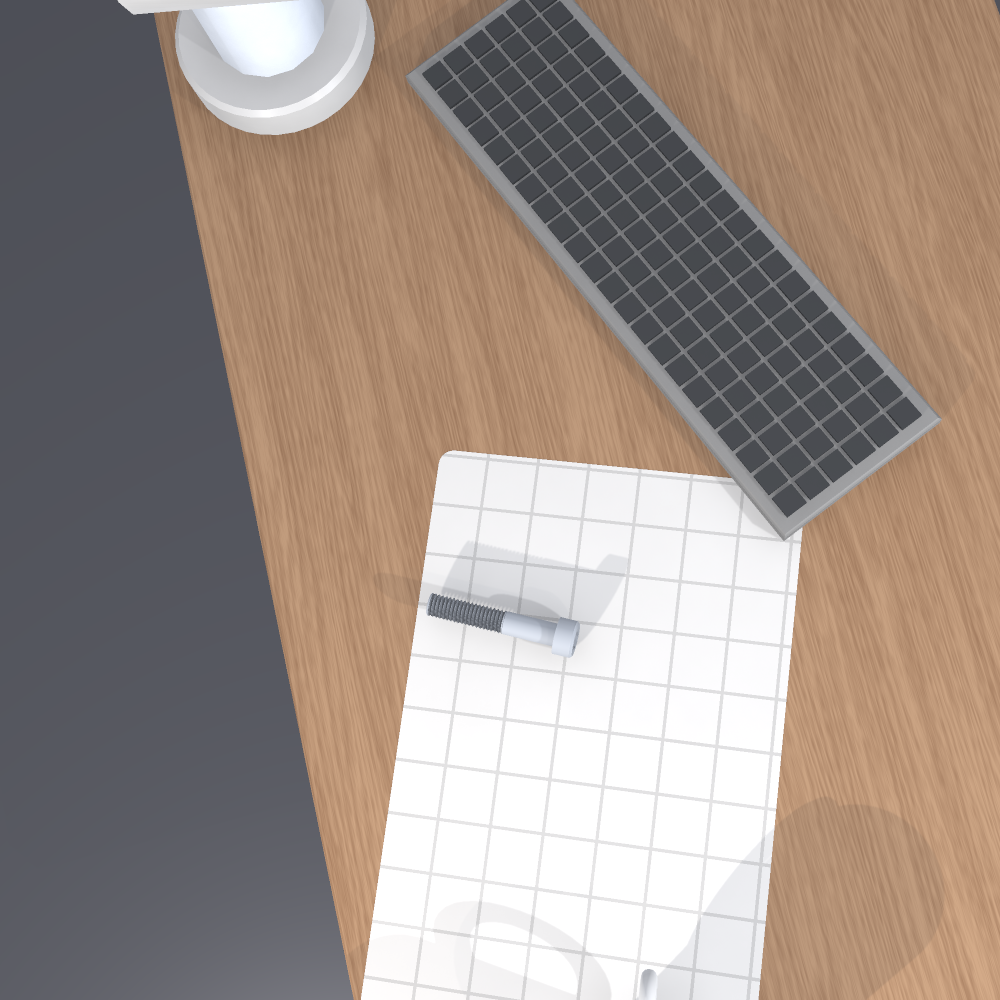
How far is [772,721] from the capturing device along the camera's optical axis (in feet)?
3.060

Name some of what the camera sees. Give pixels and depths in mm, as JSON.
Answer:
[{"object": "keyboard", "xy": [674, 258], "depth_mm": 994}]

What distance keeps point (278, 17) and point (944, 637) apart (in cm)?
60.5

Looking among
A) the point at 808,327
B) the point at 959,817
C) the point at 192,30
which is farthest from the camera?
the point at 192,30

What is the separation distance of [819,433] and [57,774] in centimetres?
110.9

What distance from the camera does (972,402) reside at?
96.0 cm

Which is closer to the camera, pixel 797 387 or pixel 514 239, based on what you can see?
pixel 797 387

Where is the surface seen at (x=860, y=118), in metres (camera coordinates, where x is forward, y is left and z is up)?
(1.013, -0.253, 0.267)

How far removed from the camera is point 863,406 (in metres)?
0.951

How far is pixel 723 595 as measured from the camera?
3.130 ft

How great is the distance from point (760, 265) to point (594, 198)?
12.5 centimetres

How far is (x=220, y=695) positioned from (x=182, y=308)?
0.487m

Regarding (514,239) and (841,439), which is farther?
(514,239)

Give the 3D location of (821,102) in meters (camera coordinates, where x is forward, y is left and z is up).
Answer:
(1.019, -0.227, 0.280)

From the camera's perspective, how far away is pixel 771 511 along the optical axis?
94.8 centimetres

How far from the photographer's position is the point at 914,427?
94.7 centimetres

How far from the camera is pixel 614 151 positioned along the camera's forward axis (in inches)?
39.88

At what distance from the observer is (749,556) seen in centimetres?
95.7
